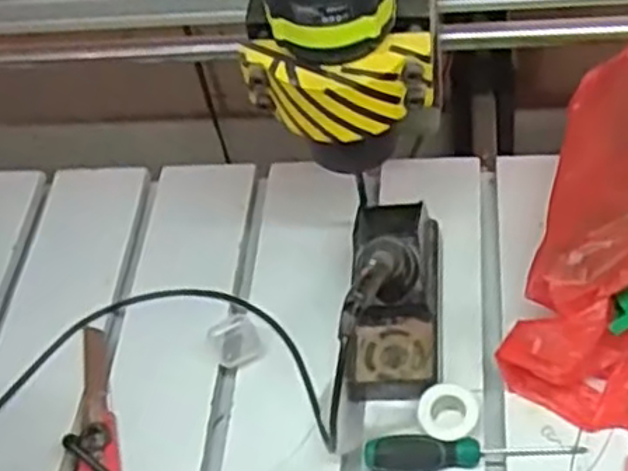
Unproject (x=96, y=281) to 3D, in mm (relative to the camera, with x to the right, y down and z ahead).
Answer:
(-187, 39, 766)

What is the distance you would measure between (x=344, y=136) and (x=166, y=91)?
18.48 inches

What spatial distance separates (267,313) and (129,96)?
1.292ft

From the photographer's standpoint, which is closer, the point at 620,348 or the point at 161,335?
the point at 620,348

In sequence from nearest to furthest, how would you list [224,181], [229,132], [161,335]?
[161,335] → [224,181] → [229,132]

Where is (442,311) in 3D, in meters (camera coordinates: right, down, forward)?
(0.102, 0.061, 0.688)

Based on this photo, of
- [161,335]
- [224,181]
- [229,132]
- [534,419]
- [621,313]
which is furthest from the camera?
[229,132]

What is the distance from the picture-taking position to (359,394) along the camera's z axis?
2.149ft

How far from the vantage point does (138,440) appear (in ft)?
2.173

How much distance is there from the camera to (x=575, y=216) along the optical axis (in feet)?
1.962

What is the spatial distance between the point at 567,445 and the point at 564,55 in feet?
1.576

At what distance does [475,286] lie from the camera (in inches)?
27.77

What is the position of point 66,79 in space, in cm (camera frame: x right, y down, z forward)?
(-27.0, -17.1, 98.5)

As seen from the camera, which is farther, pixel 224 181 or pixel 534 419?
pixel 224 181

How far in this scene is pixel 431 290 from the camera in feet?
2.202

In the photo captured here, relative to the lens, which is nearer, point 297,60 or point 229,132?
point 297,60

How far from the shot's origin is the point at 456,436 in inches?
24.02

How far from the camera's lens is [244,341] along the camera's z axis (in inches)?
27.50

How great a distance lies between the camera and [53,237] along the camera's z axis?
0.811 meters

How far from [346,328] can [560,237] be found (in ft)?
0.619

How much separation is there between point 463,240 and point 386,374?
0.145 meters

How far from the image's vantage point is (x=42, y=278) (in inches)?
30.84

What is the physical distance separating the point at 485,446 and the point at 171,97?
0.540 meters
